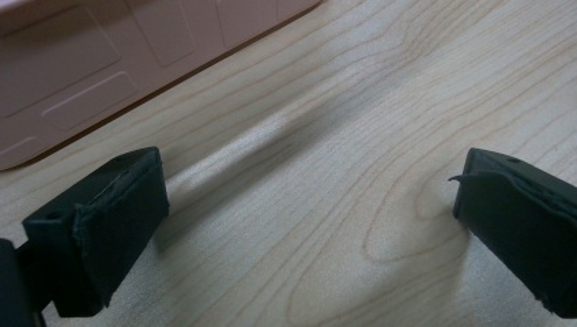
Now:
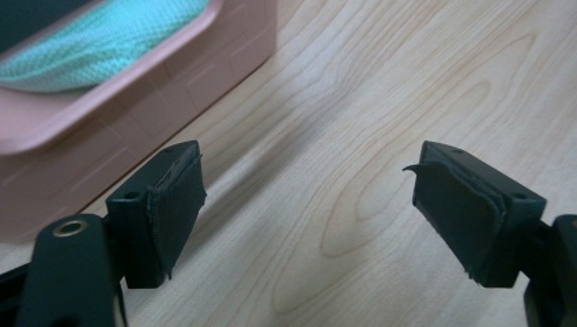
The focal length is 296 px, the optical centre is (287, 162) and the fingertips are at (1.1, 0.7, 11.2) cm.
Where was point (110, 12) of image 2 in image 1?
out of view
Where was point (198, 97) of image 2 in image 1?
[229, 28]
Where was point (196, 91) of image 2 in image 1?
[228, 18]
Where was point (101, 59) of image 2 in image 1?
out of view
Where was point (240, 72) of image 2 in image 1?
[286, 11]
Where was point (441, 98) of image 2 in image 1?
[541, 81]
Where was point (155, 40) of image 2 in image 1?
out of view
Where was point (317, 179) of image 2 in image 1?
[368, 156]
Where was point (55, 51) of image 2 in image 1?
out of view
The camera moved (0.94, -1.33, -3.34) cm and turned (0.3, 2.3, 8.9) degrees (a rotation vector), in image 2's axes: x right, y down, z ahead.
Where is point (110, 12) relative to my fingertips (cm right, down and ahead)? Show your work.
Same point in image 1: out of view, so can't triangulate
Depth ≈ 13.5 cm
Right of the camera = (x − centre x) × depth / focal length = (110 − 287) × 13.5 / 296 = -8.1 cm
Down from the camera = (y − centre y) × depth / focal length = (12 − 162) × 13.5 / 296 = -6.8 cm
Offset = (right, down, depth) − fingertips = (-8.1, -6.8, 13.5) − (1.1, 0.7, 11.2) = (-9.2, -7.5, 2.3) cm
Is that point where the fingertips would close? no
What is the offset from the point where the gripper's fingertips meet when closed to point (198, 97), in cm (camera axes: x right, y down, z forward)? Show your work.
Same point in image 1: (229, 28)
Lens distortion: small
With the camera's turn undone = (229, 28) rotated by (-0.3, -2.3, -8.9) degrees = (197, 40)
Parallax in y = 40 − 97 = -57 px
Pixels from centre = 40 − 162 = -122 px
Depth = (focal length × move down − pixels from centre × move ahead) / parallax = (296 × (-1.33) − (-122) × (-3.34)) / (-57) = (-393.68 − 407.48) / (-57) = -801.16 / (-57) = 14.1 cm
Right of the camera = (x − centre x) × depth / focal length = (198 − 287) × 14.1 / 296 = -4.2 cm
Down from the camera = (y − centre y) × depth / focal length = (97 − 162) × 14.1 / 296 = -3.1 cm
Offset = (right, down, depth) − fingertips = (-4.2, -3.1, 14.1) − (1.1, 0.7, 11.2) = (-5.3, -3.8, 2.9) cm
Is that point where the fingertips would close? no
